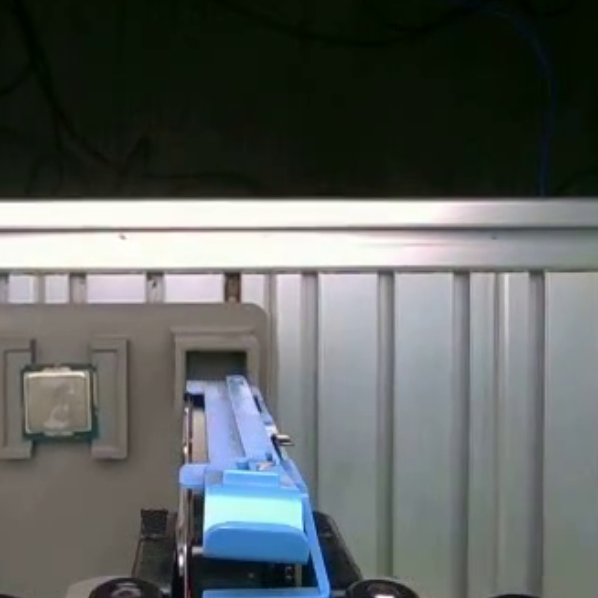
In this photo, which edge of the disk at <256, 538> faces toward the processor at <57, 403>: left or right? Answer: left
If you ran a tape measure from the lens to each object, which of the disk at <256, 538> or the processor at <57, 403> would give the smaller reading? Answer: the disk
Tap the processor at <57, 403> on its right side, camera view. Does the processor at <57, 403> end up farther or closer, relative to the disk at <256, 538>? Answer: farther
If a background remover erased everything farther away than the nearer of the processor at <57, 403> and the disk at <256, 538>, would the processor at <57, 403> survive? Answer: no
